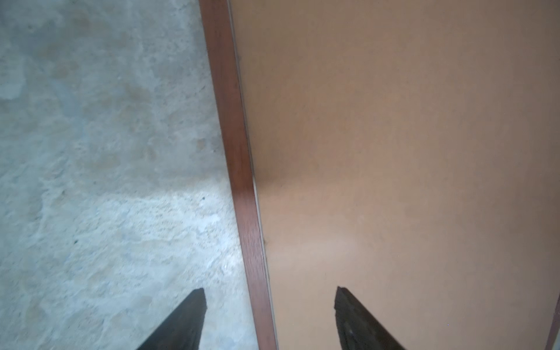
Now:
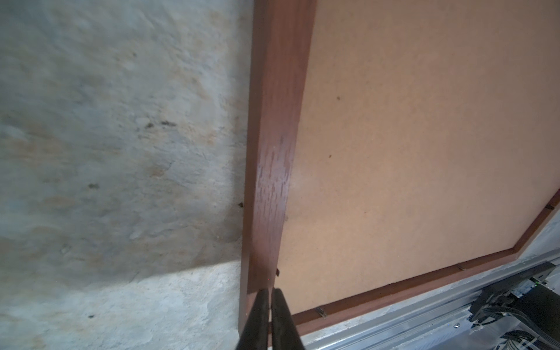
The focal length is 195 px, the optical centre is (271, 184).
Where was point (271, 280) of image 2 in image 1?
moved
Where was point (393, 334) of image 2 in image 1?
out of view
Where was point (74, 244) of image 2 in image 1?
out of view
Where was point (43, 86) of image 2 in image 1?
out of view
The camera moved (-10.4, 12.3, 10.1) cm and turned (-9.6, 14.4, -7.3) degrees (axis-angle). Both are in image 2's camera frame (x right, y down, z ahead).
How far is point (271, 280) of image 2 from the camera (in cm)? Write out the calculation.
Match in image 1: it moved, so can't triangulate
Estimated depth ≈ 9.8 cm
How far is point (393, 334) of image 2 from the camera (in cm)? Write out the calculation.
Match in image 1: out of view, so can't triangulate
Estimated depth ≈ 24.7 cm
